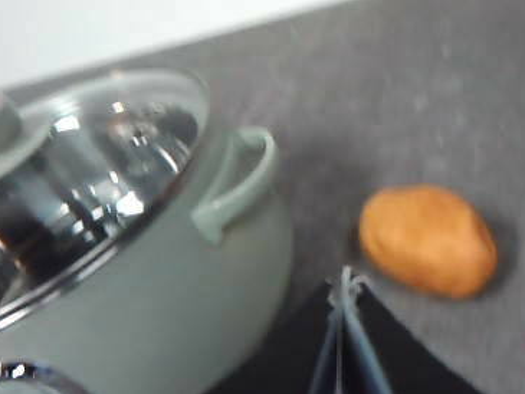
Measured along the approach axis, the fingertips are short of the potato by two hundred four millimetres.
I need to move sideways to line up with the potato, and the move is forty-six millimetres right.
